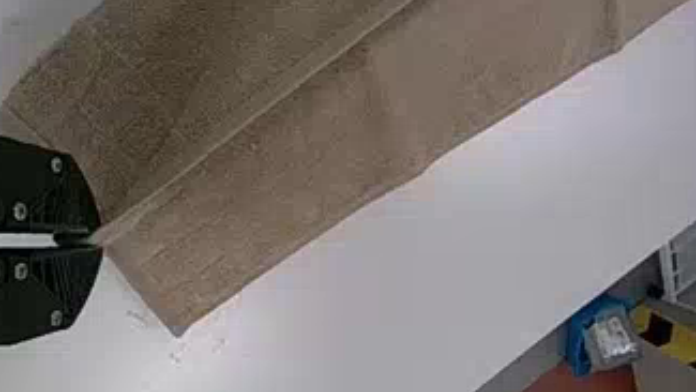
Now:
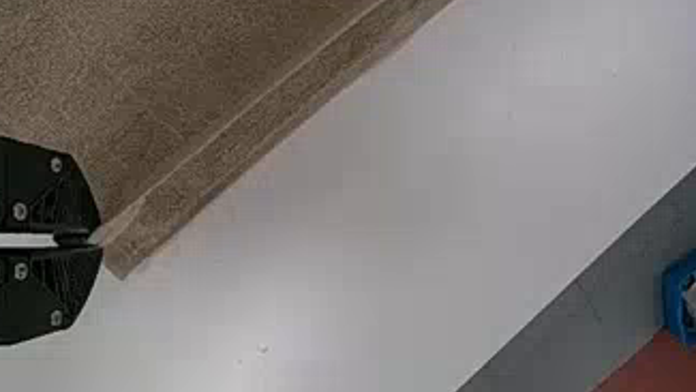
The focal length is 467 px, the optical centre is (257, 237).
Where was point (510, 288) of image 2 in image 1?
[456, 373]
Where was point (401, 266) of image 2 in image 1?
[380, 356]
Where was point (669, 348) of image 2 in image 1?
[565, 376]
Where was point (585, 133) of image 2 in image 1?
[527, 267]
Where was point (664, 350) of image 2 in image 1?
[562, 378]
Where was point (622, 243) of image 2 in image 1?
hidden
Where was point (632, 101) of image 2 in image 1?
[563, 247]
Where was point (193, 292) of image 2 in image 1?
[224, 371]
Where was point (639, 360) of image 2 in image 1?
[540, 386]
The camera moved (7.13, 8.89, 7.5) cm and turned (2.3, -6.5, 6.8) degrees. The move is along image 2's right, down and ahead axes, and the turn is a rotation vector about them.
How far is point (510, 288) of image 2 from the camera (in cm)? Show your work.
Same point in image 1: (456, 373)
Lens distortion: small
Corrected for the turn = (456, 373) rotated by (-2.3, 6.5, -6.8) degrees = (542, 373)
Parallax in y = 373 - 288 = 85 px
Pixels from centre = 373 - 237 = 136 px
Depth = (focal length × move down - pixels from centre × move ahead) / parallax = (467 × 8.89 - 136 × 7.5) / 85 = (4151.63 - 1020) / 85 = 3131.63 / 85 = 36.8 cm
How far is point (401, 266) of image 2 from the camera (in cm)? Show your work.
Same point in image 1: (380, 356)
Lens distortion: small
Corrected for the turn = (380, 356) rotated by (-2.3, 6.5, -6.8) degrees = (456, 362)
Parallax in y = 362 - 266 = 96 px
Pixels from centre = 362 - 237 = 125 px
Depth = (focal length × move down - pixels from centre × move ahead) / parallax = (467 × 8.89 - 125 × 7.5) / 96 = (4151.63 - 937.5) / 96 = 3214.13 / 96 = 33.5 cm
